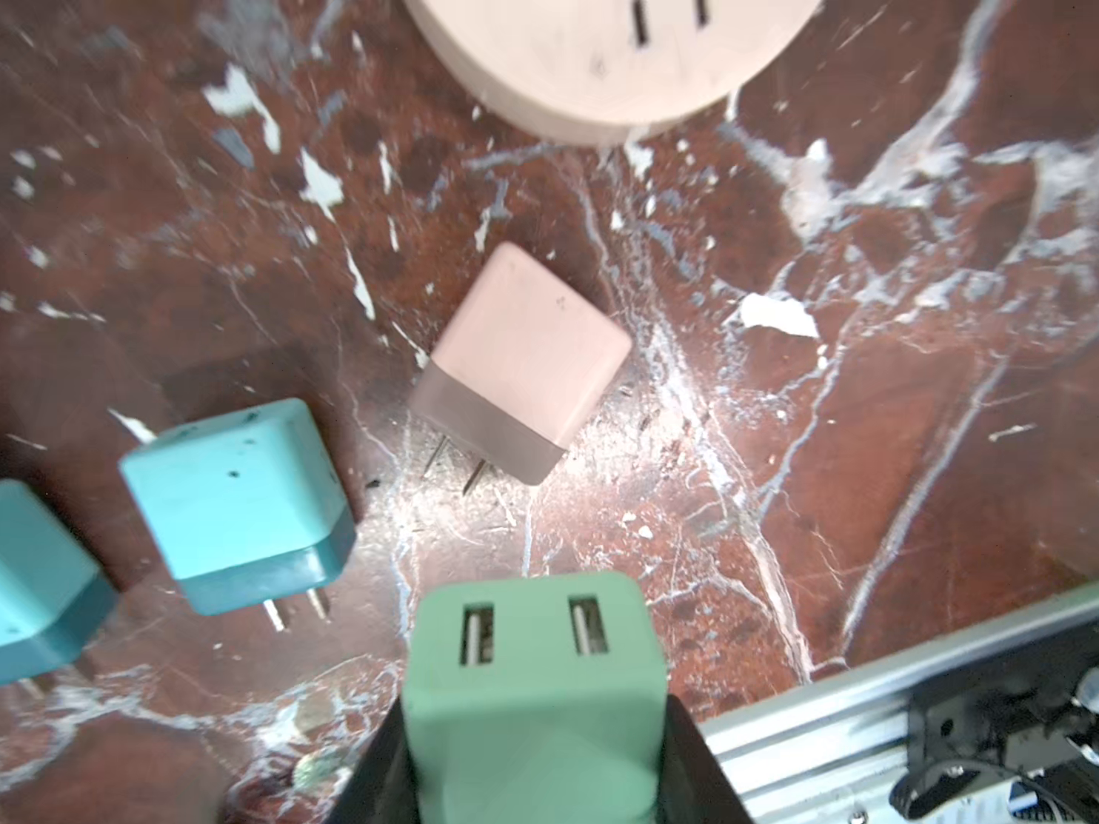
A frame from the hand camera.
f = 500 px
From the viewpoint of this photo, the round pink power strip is 10.0cm away.
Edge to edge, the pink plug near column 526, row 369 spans 4.0cm.
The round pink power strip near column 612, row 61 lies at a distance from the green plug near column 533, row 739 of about 11.6cm.
